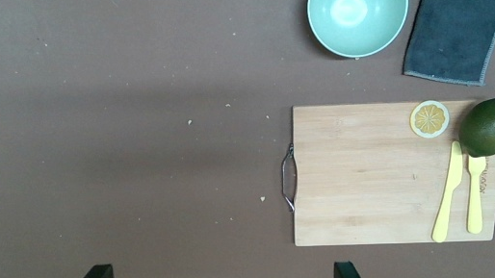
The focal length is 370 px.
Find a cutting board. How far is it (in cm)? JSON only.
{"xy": [370, 177], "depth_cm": 59.0}
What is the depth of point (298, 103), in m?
0.577
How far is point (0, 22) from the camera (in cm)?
55.9
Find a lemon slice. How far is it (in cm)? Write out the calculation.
Position in the image: (430, 116)
Edge pixels: (415, 133), (443, 105)
Apparent span = sqrt((443 - 415)^2 + (133 - 105)^2) = 40 px
Physical span: about 5.8 cm
Distance from the camera = focal length * physical span / apparent span = 370 * 5.8 / 40 = 53.6 cm
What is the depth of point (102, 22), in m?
0.555
